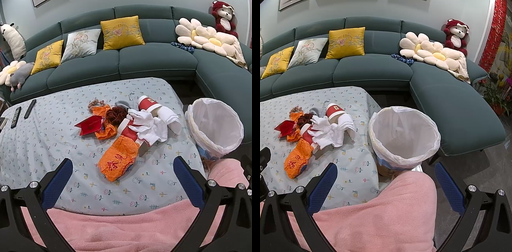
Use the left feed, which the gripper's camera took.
**Question:** Can u tell how long the orange wrapper seen at (119,161) is
Report lengths in centimeters.
**Answer:** 12.6 cm

**Question:** please estimate depth for the desk seen at (45,132)
Report lengths in centimeters.
**Answer:** 47.2 cm

**Question:** Work out which of the orange wrapper seen at (119,161) and the red paper cup seen at (146,105) is closer to the camera.
**Answer:** the orange wrapper

